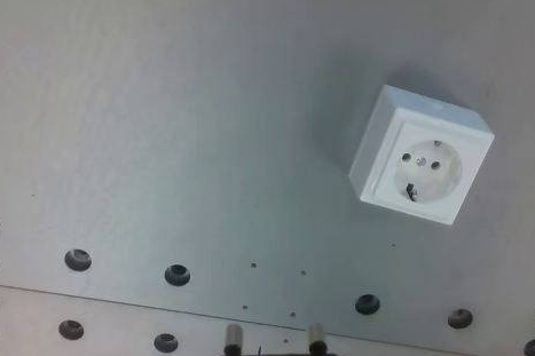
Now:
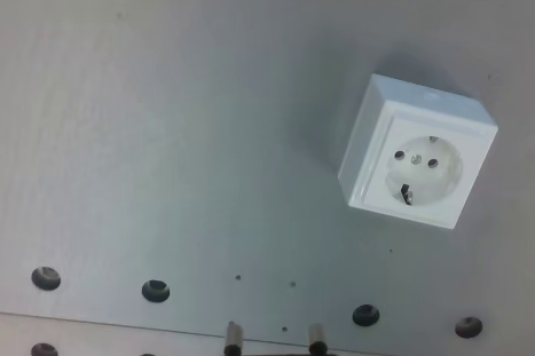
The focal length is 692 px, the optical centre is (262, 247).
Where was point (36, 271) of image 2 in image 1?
[68, 253]
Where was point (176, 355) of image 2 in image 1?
[193, 335]
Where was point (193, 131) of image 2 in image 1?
[220, 129]
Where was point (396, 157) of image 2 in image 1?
[404, 158]
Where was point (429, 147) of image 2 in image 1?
[433, 150]
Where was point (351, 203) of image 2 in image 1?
[362, 197]
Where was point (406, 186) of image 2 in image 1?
[411, 184]
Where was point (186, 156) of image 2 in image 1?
[213, 152]
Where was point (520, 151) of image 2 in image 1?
[512, 159]
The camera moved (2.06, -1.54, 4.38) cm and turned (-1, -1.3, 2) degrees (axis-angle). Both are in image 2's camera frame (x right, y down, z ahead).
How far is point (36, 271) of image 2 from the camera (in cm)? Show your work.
Same point in image 1: (68, 253)
Lens distortion: small
Without the rotation = (68, 253) rotated by (1, 1.3, -2) degrees = (85, 247)
Parallax in x = 85 - 36 = 49 px
Pixels from centre = 85 - 262 = -177 px
Depth = (focal length * move right - pixels from centre * move ahead) / parallax = (692 * 2.06 - (-177) * 4.38) / 49 = (1425.52 - (-775.26)) / 49 = 2200.78 / 49 = 44.9 cm
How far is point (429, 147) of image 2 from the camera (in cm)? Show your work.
Same point in image 1: (433, 150)
Lens distortion: small
Without the rotation = (433, 150) rotated by (1, 1.3, -2) degrees = (446, 131)
Parallax in x = 446 - 429 = 17 px
Pixels from centre = 446 - 262 = 184 px
Depth = (focal length * move right - pixels from centre * move ahead) / parallax = (692 * 2.06 - 184 * 4.38) / 17 = (1425.52 - 805.92) / 17 = 619.6 / 17 = 36.4 cm
